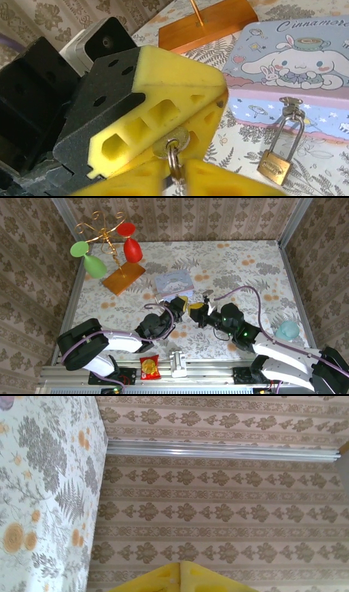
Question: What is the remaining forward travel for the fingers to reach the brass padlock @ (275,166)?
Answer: 123mm

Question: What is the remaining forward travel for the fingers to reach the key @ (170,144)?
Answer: 9mm

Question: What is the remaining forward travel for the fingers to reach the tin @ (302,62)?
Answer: 177mm

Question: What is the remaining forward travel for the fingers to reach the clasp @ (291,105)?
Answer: 149mm

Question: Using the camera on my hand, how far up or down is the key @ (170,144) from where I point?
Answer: 5mm up

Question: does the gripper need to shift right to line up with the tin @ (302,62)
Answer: yes

